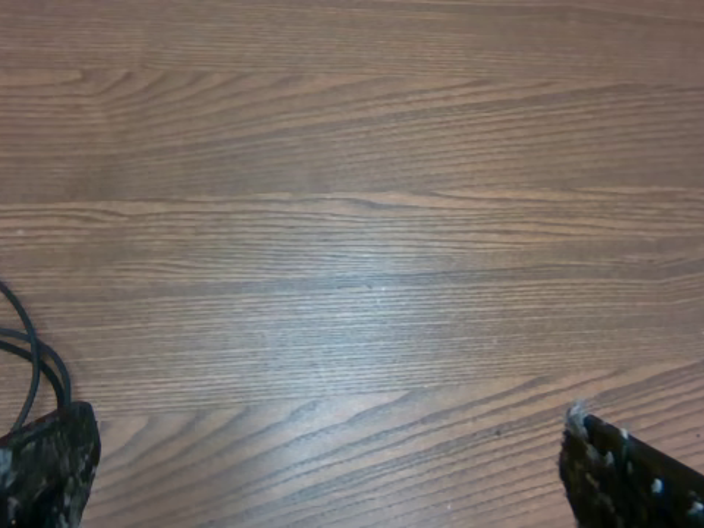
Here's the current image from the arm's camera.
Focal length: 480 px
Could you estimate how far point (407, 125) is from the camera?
Looks like 43.3 cm.
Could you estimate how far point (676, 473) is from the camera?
Looks like 6.9 cm.
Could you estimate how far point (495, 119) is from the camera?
Looks like 45.3 cm.
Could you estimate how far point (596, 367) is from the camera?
Looks like 38.9 cm.
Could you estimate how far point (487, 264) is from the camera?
Looks like 40.1 cm.
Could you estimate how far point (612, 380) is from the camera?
Looks like 38.8 cm.
